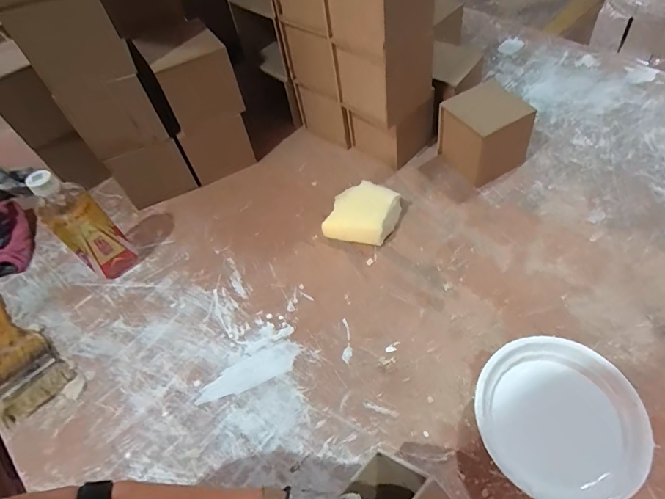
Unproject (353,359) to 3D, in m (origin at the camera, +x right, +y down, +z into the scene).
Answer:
(0.029, 0.143, 0.550)

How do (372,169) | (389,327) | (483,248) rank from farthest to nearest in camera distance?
1. (372,169)
2. (483,248)
3. (389,327)

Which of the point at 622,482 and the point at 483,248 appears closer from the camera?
the point at 622,482

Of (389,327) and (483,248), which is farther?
(483,248)

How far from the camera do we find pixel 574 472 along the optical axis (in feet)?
1.296

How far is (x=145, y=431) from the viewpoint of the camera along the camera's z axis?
533 mm

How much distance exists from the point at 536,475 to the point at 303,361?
0.296m

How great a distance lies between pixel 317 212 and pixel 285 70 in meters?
0.266

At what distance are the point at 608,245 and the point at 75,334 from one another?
0.785 metres

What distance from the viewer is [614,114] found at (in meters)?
0.755

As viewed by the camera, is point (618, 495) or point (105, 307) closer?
point (618, 495)

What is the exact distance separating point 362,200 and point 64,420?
1.590ft

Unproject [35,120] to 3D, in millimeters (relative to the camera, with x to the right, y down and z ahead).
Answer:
(-447, -196, 689)

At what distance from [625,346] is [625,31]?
1462 mm

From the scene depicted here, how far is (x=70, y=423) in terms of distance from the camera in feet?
1.829

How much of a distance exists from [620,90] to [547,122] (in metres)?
0.181

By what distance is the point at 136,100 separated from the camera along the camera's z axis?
640 mm

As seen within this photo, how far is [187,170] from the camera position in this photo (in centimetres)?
74.8

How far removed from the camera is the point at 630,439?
401mm

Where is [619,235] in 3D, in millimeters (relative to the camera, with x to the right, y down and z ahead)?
(437, -22, 600)

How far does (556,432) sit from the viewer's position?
1.377 feet

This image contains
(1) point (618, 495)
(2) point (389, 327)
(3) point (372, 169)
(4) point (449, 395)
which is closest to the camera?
(1) point (618, 495)

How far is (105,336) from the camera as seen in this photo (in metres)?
0.628
